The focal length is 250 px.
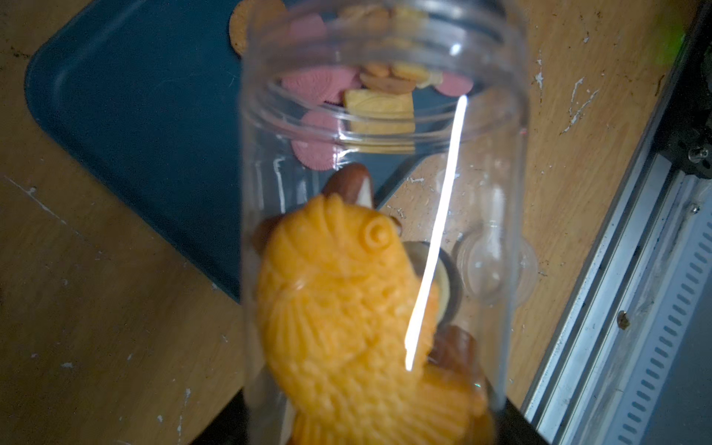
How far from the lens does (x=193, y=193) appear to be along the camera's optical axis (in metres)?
0.180

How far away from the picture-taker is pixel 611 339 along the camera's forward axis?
245mm

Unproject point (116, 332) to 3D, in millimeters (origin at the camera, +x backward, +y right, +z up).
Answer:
(-176, -176, -71)

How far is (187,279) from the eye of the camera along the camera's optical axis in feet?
0.600

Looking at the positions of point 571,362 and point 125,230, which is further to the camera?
point 571,362

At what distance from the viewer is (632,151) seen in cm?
25.1

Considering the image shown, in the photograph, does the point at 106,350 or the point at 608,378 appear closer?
the point at 106,350

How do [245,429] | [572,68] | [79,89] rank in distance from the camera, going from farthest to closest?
[572,68]
[79,89]
[245,429]

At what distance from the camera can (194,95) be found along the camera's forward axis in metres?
0.179

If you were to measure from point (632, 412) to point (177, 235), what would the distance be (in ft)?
1.440

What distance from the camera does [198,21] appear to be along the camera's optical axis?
179 millimetres

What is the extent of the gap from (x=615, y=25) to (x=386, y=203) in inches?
11.22

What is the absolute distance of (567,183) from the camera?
0.239 m

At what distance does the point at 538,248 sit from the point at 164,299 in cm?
31.5

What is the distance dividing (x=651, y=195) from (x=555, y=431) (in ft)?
0.789

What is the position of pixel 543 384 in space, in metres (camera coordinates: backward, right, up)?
(-0.237, 0.170, -0.141)

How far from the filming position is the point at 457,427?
0.059 metres

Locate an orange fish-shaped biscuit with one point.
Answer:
(347, 308)
